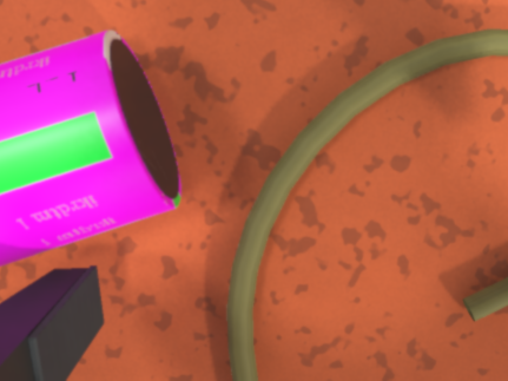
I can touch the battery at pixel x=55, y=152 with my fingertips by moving 2.0 inches left, 1.2 inches up and 0.5 inches back.
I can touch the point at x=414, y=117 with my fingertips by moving 0.4 inches right, 1.1 inches up and 1.0 inches forward.
